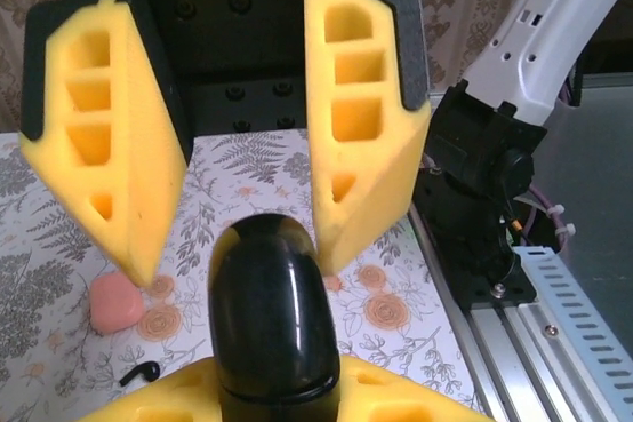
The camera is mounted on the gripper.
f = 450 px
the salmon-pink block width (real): 4.3 centimetres.
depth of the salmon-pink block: 39.1 centimetres.
